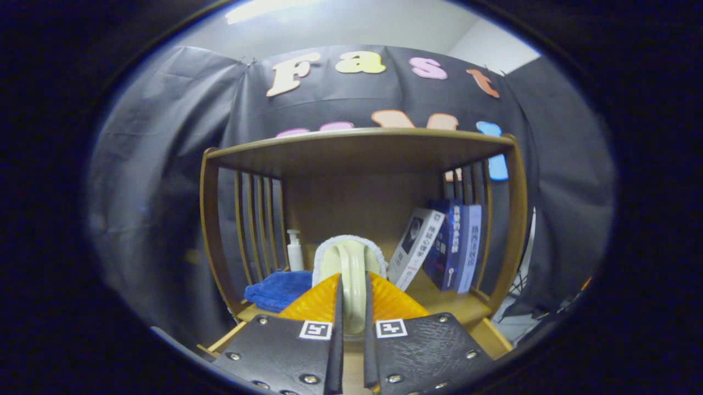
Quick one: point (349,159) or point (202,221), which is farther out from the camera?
Point (349,159).
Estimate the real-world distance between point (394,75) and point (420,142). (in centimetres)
67.5 centimeters.
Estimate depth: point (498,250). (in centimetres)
59.8 centimeters.
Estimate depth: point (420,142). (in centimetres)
25.3 centimeters.
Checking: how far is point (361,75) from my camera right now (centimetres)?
60.5 centimeters.
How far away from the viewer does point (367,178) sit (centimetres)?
57.0 centimeters.
